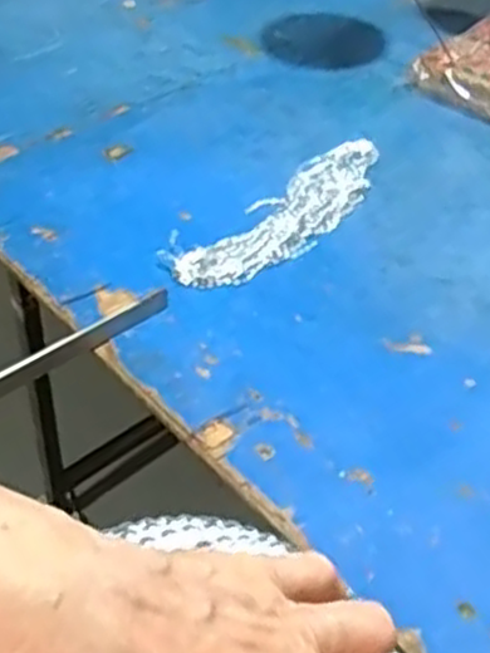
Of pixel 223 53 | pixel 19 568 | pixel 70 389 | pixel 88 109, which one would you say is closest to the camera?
pixel 19 568

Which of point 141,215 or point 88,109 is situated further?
point 88,109

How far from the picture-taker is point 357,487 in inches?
30.69

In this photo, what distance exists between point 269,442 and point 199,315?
176 mm

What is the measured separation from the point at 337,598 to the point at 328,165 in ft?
3.00

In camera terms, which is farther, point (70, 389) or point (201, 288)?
point (201, 288)

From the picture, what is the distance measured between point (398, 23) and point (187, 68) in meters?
0.44

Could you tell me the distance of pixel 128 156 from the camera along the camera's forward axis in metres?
1.15

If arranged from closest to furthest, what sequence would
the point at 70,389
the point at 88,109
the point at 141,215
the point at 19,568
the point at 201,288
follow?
the point at 19,568 → the point at 70,389 → the point at 201,288 → the point at 141,215 → the point at 88,109

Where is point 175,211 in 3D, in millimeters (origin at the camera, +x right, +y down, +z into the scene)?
(-90, -149, 1062)

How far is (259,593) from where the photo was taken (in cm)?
27.3

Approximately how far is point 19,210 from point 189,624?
862 mm

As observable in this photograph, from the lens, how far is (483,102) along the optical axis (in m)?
1.26

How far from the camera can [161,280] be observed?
962mm

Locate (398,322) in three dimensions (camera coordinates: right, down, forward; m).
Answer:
(0.164, -0.009, 0.925)

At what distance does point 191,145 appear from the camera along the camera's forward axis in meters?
1.18

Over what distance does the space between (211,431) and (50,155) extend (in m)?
0.53

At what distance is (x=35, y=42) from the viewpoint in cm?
139.6

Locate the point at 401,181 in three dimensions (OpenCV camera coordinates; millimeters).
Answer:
(210, -198, 1129)

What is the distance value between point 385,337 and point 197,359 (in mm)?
200

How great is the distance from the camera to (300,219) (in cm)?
105.4

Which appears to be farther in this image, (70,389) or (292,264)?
(292,264)

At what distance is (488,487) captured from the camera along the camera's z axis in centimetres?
78.2
